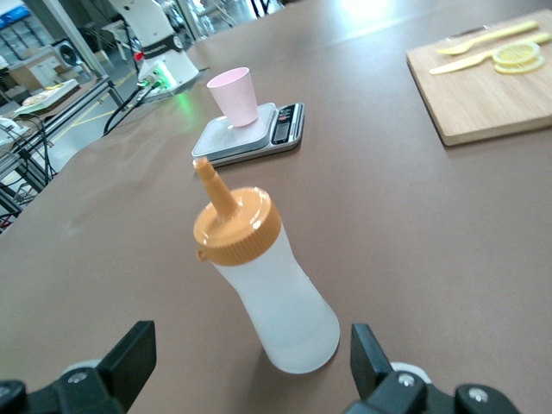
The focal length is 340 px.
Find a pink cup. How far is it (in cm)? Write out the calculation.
Position in the image: (230, 88)
Edges: (225, 71), (245, 124)
Apparent size = sqrt((245 - 225)^2 + (124 - 71)^2) = 57 px
Physical size ≈ 10.0 cm
Depth = focal length * physical size / apparent size = 340 * 10.0 / 57 = 59.6 cm
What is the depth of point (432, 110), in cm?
47.7
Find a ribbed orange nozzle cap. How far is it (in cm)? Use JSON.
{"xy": [238, 226], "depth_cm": 19.3}
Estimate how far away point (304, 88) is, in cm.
74.3
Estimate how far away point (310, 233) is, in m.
0.400
